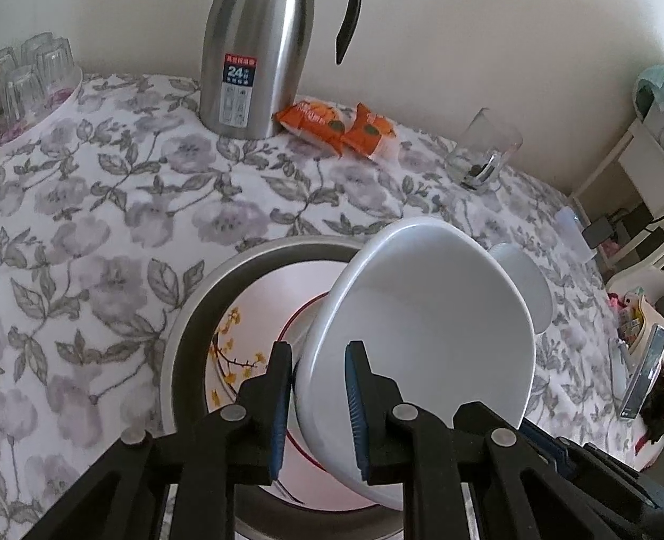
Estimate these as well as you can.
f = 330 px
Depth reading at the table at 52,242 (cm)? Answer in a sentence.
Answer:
From the viewpoint of this photo, the table at 52,242 is 23.7 cm away.
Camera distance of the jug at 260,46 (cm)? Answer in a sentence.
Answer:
The jug at 260,46 lies at roughly 28.1 cm from the camera.
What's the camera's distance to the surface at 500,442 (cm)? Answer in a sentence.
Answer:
The surface at 500,442 lies at roughly 6.4 cm from the camera.
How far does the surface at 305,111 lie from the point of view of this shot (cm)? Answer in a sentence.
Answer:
The surface at 305,111 is at a depth of 37.7 cm.
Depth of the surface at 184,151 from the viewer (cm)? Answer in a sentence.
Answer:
Seen from the camera, the surface at 184,151 lies at a depth of 34.6 cm.
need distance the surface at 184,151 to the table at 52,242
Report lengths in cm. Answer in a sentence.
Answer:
Measured in 3D, the distance from the surface at 184,151 to the table at 52,242 is 18.9 cm.
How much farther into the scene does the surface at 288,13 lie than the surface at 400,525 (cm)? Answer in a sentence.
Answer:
The range offset of the surface at 288,13 beyond the surface at 400,525 is 9.8 cm.
